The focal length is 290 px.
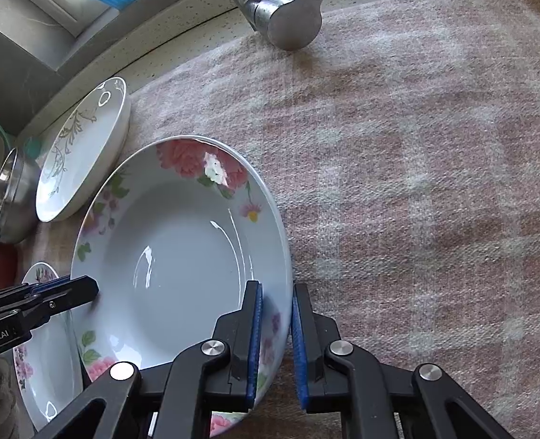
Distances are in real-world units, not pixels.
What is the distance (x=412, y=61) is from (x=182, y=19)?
34.2 cm

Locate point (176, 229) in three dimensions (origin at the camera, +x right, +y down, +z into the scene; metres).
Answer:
(-0.060, 0.006, 0.184)

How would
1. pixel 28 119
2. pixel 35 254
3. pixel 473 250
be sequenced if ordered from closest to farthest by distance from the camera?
pixel 473 250, pixel 35 254, pixel 28 119

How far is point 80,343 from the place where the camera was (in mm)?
167

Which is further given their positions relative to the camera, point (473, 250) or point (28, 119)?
point (28, 119)

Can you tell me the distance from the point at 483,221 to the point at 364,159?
0.073 m

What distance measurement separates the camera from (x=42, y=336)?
24.0 cm

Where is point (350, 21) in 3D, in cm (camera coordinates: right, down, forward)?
(6.5, -15.9, 19.1)

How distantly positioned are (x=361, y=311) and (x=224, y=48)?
0.250m

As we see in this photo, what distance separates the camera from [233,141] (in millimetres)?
197

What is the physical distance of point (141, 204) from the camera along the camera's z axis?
191 mm

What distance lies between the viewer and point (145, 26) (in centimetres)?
34.5

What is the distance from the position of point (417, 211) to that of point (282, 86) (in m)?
0.127

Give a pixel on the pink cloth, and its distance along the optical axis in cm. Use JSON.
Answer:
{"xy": [461, 200], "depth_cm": 12.4}

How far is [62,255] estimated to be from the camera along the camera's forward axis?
260 mm

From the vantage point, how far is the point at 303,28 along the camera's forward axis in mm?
178

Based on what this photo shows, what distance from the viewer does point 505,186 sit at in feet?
0.375

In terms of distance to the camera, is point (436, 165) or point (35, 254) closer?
point (436, 165)
